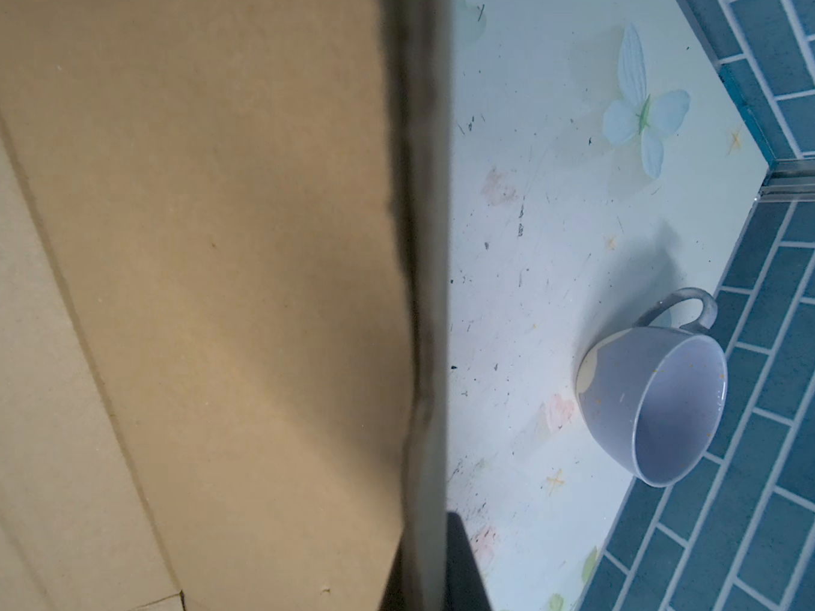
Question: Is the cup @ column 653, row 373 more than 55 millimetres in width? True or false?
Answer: true

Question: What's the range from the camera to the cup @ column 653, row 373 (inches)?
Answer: It's 11.5 inches away.

